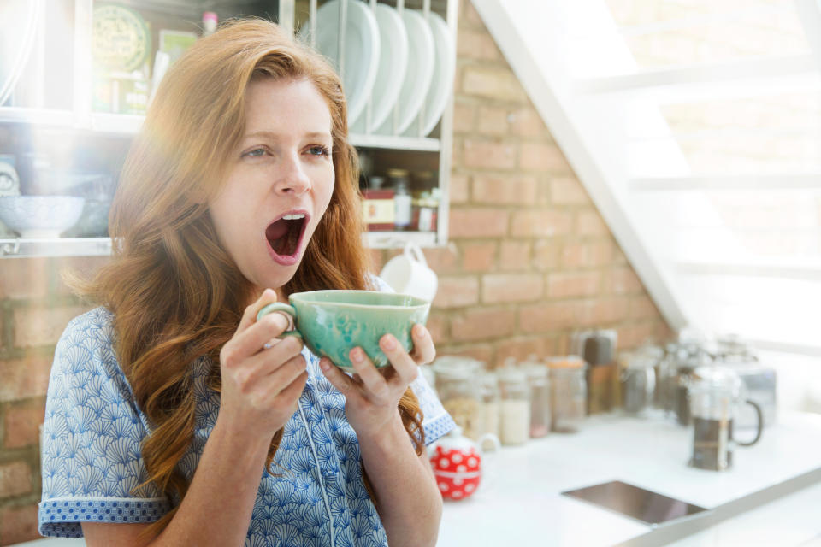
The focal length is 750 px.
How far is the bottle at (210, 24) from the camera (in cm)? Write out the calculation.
Opposite edges: (209, 11), (209, 34)
Physical span ~ 4.1 cm
Apparent span = 34 - 11 = 23 px
Distance from the camera = focal length * physical span / apparent span = 750 * 4.1 / 23 = 133.7 cm
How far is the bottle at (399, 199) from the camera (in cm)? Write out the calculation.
Opposite edges: (397, 168), (405, 230)
Physical span ~ 13.6 cm
Apparent span = sqrt((405 - 397)**2 + (230 - 168)**2) = 63 px
Distance from the camera = focal length * physical span / apparent span = 750 * 13.6 / 63 = 161.9 cm
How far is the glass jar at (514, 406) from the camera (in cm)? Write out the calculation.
Opposite edges: (512, 366), (515, 446)
Physical span ~ 20.8 cm
Apparent span = sqrt((515 - 512)**2 + (446 - 366)**2) = 80 px
Distance from the camera = focal length * physical span / apparent span = 750 * 20.8 / 80 = 195.0 cm
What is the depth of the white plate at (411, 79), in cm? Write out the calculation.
Opposite edges: (407, 8), (399, 135)
Physical span ~ 26.4 cm
Apparent span = sqrt((407 - 399)**2 + (135 - 8)**2) = 127 px
Distance from the camera = focal length * physical span / apparent span = 750 * 26.4 / 127 = 155.9 cm
